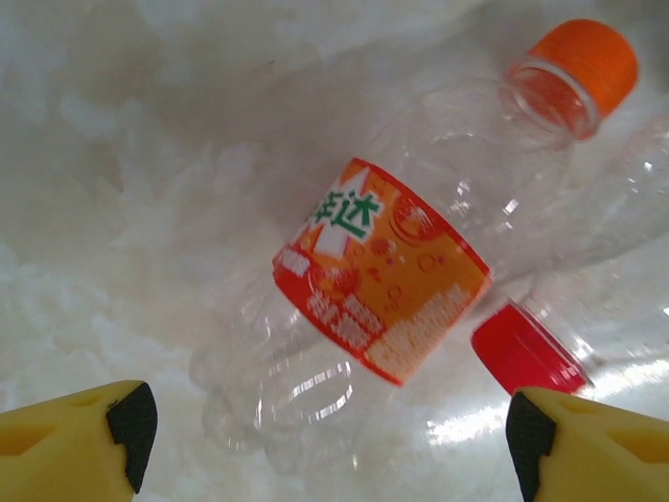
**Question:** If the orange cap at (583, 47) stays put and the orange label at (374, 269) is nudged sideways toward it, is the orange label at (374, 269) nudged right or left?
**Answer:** right

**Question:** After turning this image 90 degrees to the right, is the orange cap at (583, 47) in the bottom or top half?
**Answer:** bottom

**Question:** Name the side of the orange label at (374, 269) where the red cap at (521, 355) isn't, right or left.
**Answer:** left

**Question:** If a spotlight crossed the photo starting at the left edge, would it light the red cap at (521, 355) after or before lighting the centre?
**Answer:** after

